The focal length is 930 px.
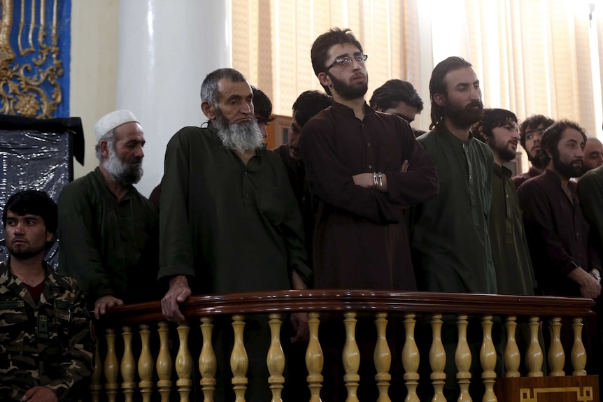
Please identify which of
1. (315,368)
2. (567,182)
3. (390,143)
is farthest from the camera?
(567,182)

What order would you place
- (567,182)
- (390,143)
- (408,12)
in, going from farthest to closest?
(408,12), (567,182), (390,143)

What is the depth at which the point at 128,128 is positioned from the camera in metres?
4.95

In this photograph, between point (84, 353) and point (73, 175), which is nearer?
point (84, 353)

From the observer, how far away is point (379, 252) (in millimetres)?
4219

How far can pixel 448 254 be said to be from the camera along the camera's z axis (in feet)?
15.0

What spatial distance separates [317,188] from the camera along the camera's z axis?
4262 millimetres

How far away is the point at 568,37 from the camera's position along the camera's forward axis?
32.2ft

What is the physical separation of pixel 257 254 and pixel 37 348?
1035 millimetres

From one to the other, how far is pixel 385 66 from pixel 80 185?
14.4ft

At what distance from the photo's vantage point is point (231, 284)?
4.18 metres

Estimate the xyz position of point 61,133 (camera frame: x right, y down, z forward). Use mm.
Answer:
(-1320, -369, 5117)

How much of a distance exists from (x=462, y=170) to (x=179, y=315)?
1.69 meters

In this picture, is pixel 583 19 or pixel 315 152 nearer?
pixel 315 152

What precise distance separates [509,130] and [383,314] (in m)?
2.01

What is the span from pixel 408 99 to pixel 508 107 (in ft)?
13.8

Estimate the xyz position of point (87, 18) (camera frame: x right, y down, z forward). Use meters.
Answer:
(-1.57, -1.34, 6.82)

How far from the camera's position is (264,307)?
387 centimetres

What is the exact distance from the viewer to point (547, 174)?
5.70m

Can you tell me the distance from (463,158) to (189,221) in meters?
1.49

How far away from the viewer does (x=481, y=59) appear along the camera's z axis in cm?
920

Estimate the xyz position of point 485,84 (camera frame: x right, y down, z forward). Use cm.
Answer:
(182, -114, 917)

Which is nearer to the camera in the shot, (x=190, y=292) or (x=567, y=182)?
(x=190, y=292)
